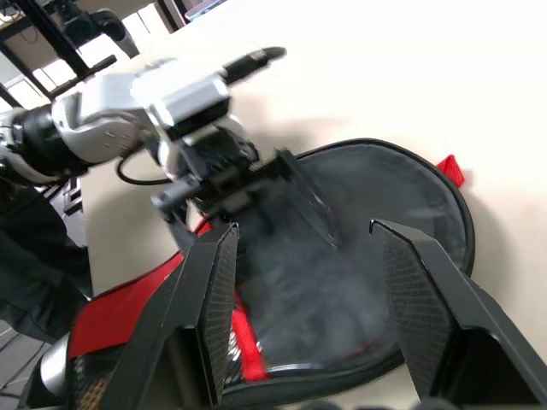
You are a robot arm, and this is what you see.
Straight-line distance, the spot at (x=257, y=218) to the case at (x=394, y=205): 3.6 in.
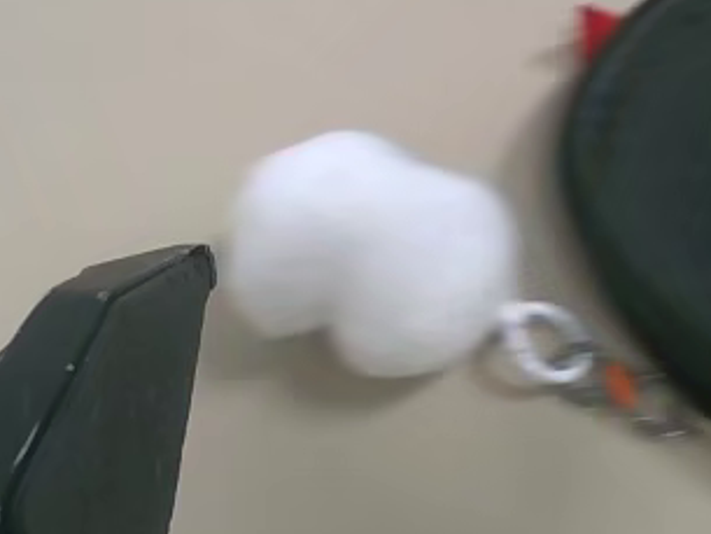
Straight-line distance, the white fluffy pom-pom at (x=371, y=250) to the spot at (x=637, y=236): 2.7 in.
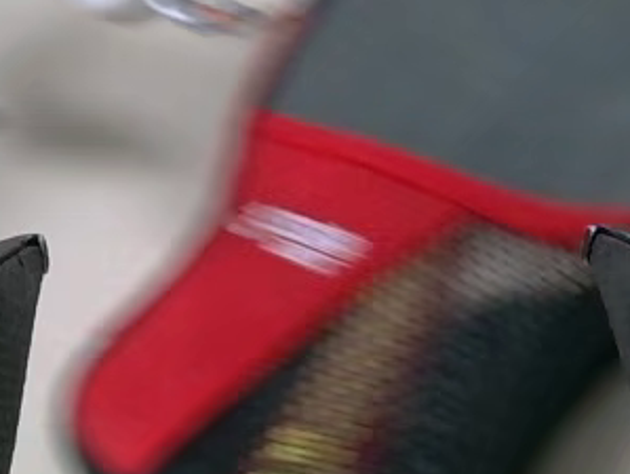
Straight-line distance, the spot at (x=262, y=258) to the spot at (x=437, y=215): 1.8 in.
